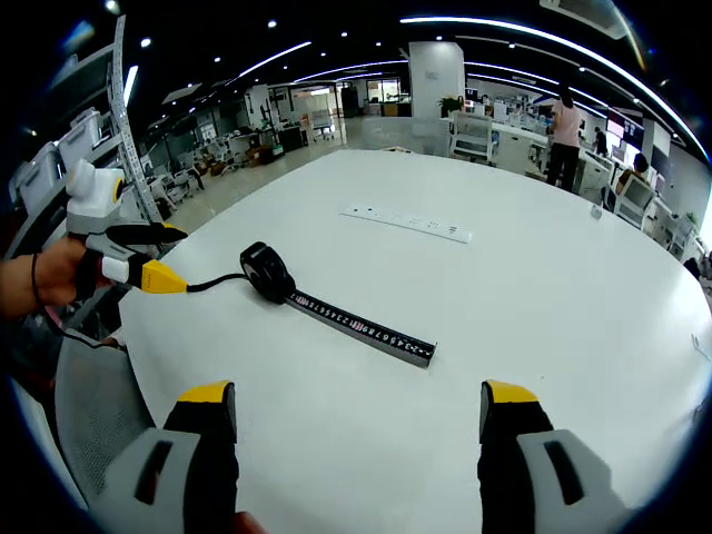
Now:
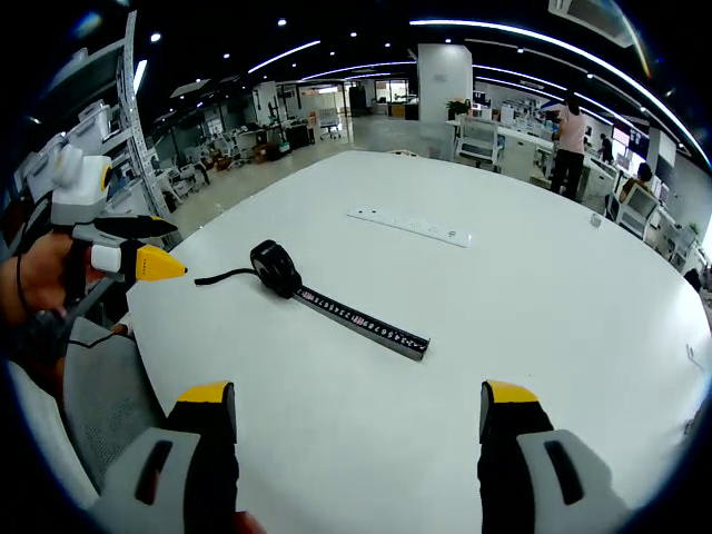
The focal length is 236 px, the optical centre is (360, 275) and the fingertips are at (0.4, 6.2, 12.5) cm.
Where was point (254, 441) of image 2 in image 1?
[251, 443]
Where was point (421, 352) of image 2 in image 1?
[427, 358]
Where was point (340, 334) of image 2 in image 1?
[338, 340]
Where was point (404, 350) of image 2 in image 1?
[409, 357]
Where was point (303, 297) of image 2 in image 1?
[297, 302]
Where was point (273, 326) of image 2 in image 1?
[266, 332]
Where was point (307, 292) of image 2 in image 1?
[301, 296]
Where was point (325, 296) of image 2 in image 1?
[320, 300]
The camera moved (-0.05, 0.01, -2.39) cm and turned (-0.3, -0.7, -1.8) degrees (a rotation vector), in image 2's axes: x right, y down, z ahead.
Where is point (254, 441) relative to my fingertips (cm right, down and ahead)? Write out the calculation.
In image 1: (251, 443)
Lens distortion: too large to triangulate
Estimated depth ≈ 21.2 cm
Right of the camera ≈ -12.9 cm
Down from the camera ≈ 20.2 cm
From the fingertips = (right, down, depth) − fingertips = (-12.9, 20.2, 21.2) − (0.4, 6.2, 12.5) = (-13.3, 14.0, 8.7) cm
Is that point where the fingertips would close? no
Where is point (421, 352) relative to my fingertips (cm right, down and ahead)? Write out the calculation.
In image 1: (427, 358)
Lens distortion: small
Without the rotation = (427, 358) rotated by (0.3, 0.7, 1.8) degrees = (427, 359)
Parallax in y = 359 − 352 = 7 px, too small to triangulate
Estimated depth ≈ 27.7 cm
Right of the camera ≈ 7.6 cm
Down from the camera ≈ 9.7 cm
From the fingertips = (right, down, depth) − fingertips = (7.6, 9.7, 27.7) − (0.4, 6.2, 12.5) = (7.2, 3.5, 15.2) cm
Is that point where the fingertips would close? no
